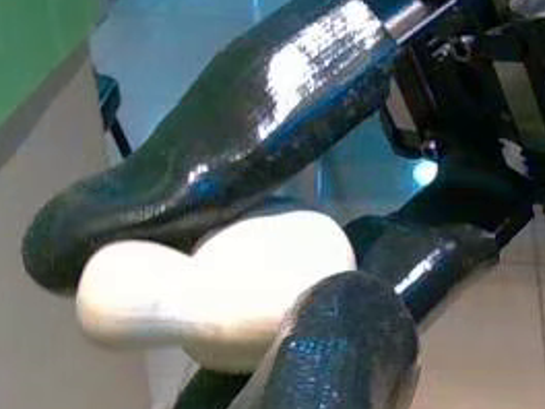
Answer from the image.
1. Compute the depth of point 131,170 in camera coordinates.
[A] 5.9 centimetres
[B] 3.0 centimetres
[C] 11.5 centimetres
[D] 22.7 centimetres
[C]
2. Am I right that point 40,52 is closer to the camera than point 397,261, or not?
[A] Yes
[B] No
[B]
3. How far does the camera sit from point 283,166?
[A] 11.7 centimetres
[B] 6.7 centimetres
[A]
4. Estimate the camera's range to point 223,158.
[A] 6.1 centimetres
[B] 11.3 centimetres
[B]
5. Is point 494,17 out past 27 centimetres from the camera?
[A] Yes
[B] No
[B]
